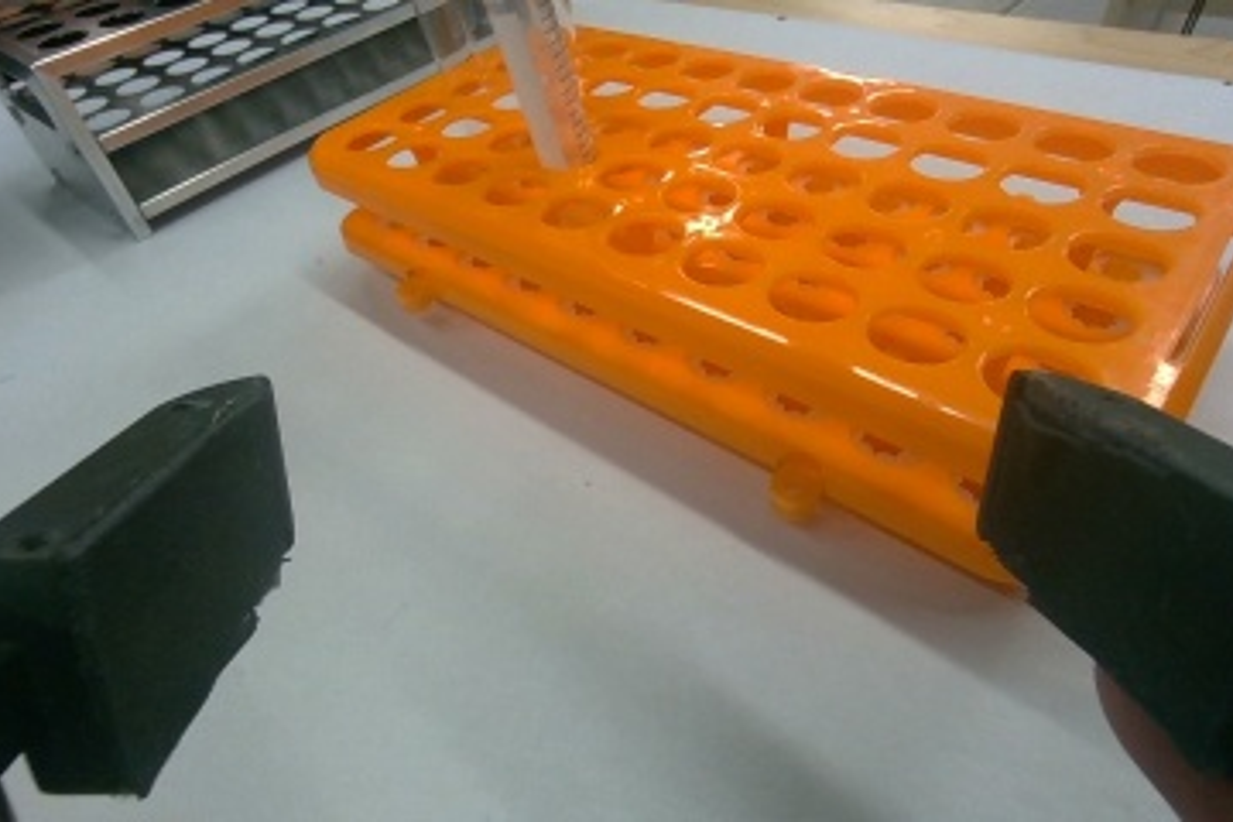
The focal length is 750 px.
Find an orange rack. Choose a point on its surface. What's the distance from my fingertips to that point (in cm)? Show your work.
Where the fingertips would meet: pixel (640, 454), depth ~ 11.2 cm
Orange rack: pixel (837, 244), depth ~ 17.5 cm
Forward = object depth - fingertip depth = 17.5 - 11.2 = 6.3 cm
Right of the fingertips ~ 5.1 cm
Down from the fingertips ~ -4.5 cm
Straight-line distance = sqrt(forward**2 + right**2 + down**2) = sqrt(6.3**2 + 5.1**2 + (-4.5)**2) = 9.3 cm
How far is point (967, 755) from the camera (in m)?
0.136
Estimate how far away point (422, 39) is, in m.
0.379
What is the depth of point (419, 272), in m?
0.233
